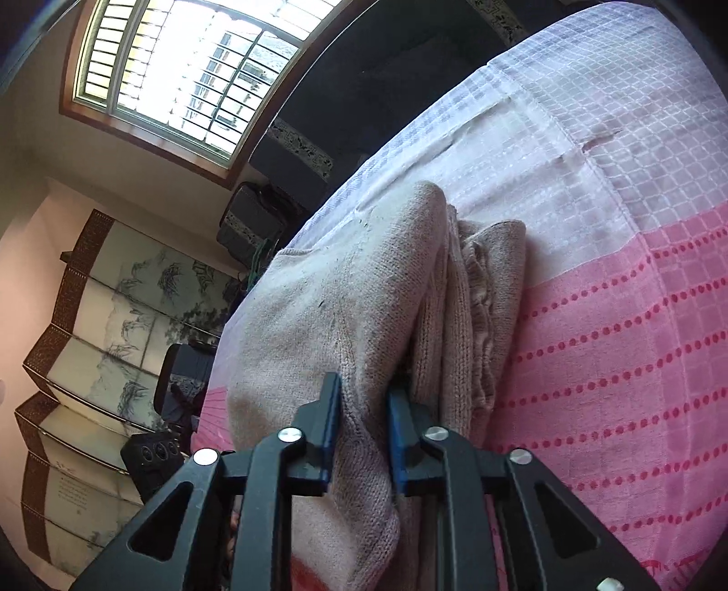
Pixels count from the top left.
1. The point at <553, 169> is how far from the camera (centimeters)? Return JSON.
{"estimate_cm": 12}
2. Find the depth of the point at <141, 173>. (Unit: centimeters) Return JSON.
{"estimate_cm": 130}
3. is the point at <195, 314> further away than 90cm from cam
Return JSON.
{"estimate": true}
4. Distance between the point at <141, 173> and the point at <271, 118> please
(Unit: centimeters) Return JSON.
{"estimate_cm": 108}
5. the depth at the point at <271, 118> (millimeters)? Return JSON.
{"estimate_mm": 1102}
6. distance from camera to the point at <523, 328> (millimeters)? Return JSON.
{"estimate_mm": 114}
